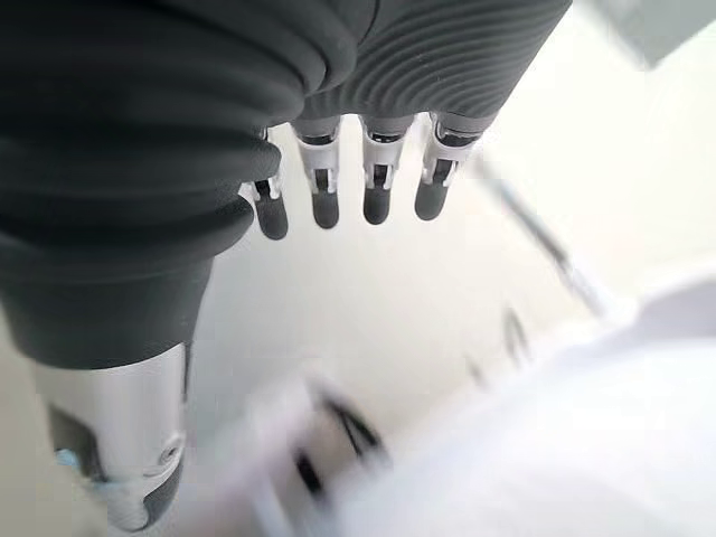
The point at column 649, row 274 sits 19.8 inches from the camera.
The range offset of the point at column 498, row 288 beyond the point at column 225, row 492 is 6.1 inches.
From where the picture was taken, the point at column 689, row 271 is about 19.1 inches away.
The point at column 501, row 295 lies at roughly 22.1 inches from the camera.
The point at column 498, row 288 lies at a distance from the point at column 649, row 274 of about 8.1 inches.
